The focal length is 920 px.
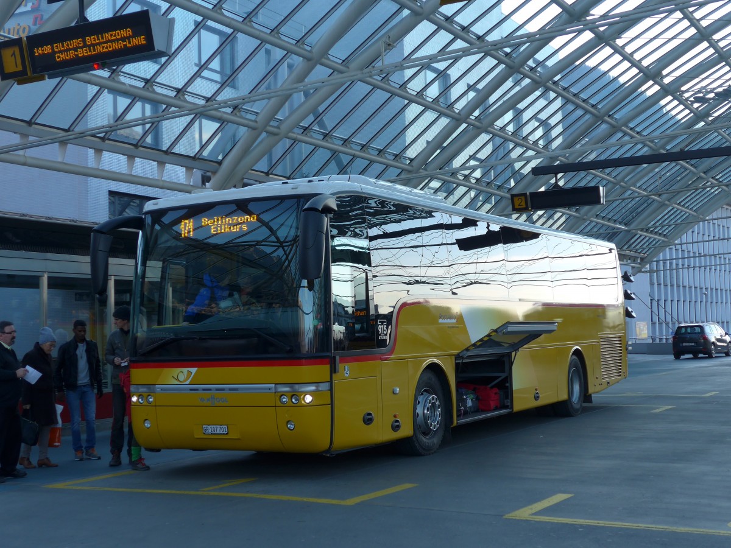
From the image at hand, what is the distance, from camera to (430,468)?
32.6 feet

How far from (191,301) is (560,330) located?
7936 millimetres

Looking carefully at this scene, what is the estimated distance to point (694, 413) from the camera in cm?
1566

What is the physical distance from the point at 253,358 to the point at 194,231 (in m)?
1.63

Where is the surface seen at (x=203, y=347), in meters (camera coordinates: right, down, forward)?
(-1.66, 0.76, 9.50)

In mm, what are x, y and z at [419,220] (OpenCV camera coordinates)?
(668, -660, 11430)

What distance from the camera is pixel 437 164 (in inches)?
1206

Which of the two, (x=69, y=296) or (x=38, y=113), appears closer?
(x=69, y=296)

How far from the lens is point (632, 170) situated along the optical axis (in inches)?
1671

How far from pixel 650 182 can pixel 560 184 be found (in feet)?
26.9

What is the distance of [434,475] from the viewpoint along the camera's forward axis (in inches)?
369

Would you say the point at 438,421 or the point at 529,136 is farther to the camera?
the point at 529,136

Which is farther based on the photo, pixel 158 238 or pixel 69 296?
pixel 69 296

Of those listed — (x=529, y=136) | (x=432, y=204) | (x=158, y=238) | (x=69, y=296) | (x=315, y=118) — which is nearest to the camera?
(x=158, y=238)

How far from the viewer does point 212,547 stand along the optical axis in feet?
21.1

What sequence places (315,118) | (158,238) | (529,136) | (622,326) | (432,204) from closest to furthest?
1. (158,238)
2. (432,204)
3. (622,326)
4. (315,118)
5. (529,136)

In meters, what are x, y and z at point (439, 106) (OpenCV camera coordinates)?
(2.23, -5.03, 27.78)

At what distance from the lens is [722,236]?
7906cm

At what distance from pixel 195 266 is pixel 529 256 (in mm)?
6543

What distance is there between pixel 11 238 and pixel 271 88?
37.3 ft

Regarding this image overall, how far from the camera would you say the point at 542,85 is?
2888 cm

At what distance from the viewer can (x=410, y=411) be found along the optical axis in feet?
34.9

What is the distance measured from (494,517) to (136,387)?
178 inches
